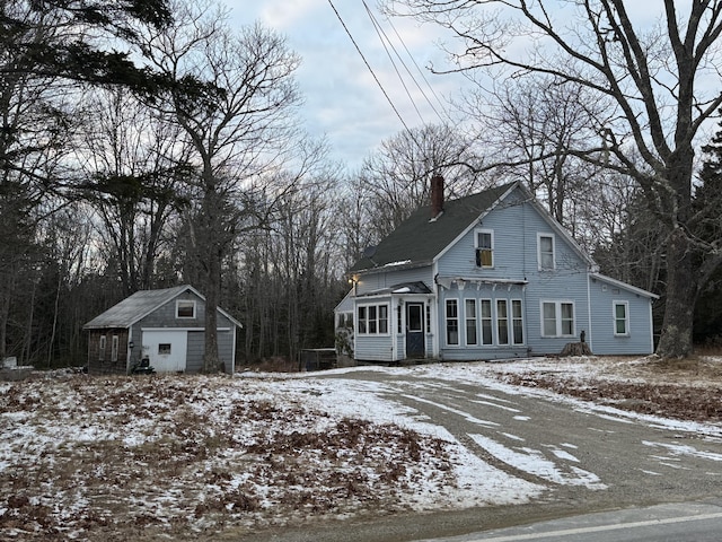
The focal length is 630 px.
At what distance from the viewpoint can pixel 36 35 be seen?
10.0m

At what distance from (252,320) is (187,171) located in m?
41.3

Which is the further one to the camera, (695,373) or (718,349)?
(718,349)

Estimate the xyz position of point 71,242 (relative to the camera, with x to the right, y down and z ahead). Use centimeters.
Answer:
(-2062, -205, 4462)

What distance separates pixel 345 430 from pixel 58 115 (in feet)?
20.7

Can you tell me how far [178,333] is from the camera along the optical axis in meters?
32.0

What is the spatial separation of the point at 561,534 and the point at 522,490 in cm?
155

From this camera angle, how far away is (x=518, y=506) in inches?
245

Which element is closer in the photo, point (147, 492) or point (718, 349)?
point (147, 492)

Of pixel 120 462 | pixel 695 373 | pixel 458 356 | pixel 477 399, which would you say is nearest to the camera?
pixel 120 462

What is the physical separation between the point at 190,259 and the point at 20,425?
28893mm

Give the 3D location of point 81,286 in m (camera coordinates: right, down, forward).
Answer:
(-21.74, 1.19, 48.75)

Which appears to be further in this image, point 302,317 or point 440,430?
point 302,317

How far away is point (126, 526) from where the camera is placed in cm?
543

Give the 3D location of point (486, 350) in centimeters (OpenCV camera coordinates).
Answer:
(520, 329, 2589)

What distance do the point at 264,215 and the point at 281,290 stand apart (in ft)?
91.0

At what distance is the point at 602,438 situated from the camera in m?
9.79

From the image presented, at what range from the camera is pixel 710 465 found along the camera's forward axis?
7.98 m

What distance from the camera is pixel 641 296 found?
30.0 meters

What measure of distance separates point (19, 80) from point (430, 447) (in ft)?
29.6

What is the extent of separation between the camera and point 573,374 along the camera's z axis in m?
17.8

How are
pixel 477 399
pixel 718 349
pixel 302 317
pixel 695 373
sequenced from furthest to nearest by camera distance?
pixel 302 317 > pixel 718 349 > pixel 695 373 > pixel 477 399

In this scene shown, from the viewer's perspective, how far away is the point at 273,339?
4978 centimetres
